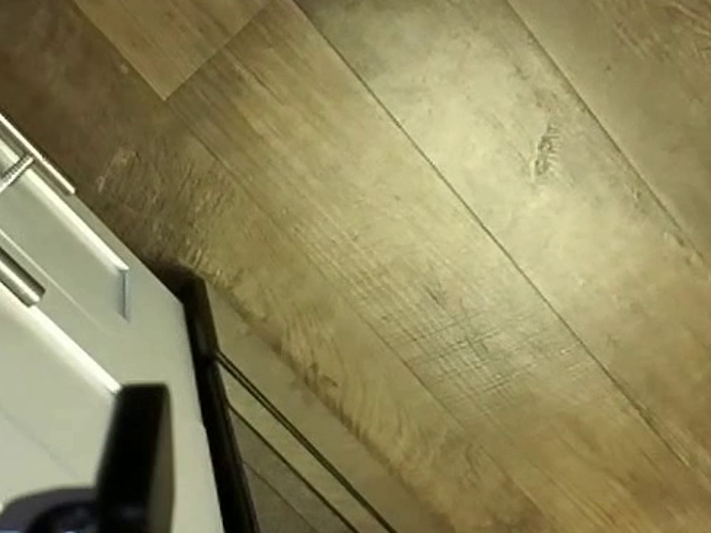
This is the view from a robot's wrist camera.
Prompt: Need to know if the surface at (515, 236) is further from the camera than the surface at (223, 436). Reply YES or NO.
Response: YES

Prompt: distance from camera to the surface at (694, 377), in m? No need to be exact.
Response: 1.20 metres

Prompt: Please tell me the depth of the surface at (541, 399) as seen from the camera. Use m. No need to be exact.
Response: 1.17 metres

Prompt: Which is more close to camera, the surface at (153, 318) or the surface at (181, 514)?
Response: the surface at (181, 514)

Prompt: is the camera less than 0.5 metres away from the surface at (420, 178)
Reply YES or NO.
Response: NO

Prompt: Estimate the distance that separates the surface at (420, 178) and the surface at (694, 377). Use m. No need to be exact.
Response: 0.39 metres

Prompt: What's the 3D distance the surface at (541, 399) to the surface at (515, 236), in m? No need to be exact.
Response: 0.19 metres

